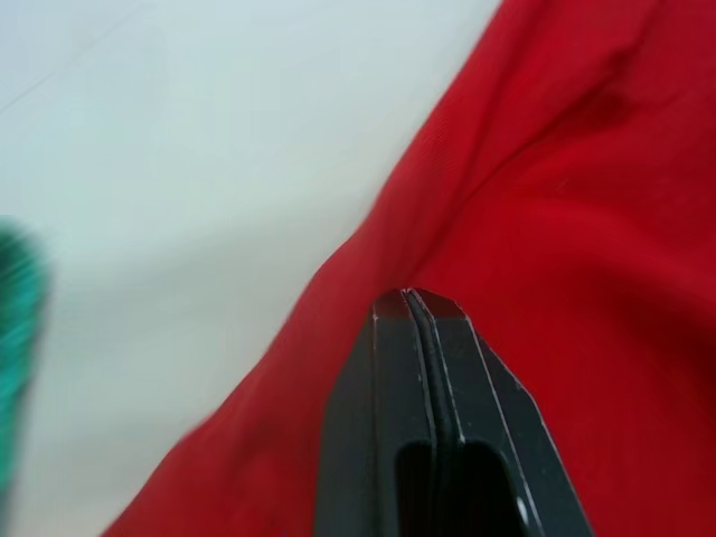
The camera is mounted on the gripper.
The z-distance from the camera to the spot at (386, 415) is 5.7 cm.
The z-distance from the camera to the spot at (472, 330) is 7.2 cm.
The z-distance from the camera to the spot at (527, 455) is 5.6 cm.
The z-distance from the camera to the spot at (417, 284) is 9.8 cm.
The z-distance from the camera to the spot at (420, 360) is 6.5 cm.
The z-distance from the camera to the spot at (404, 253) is 9.8 cm.
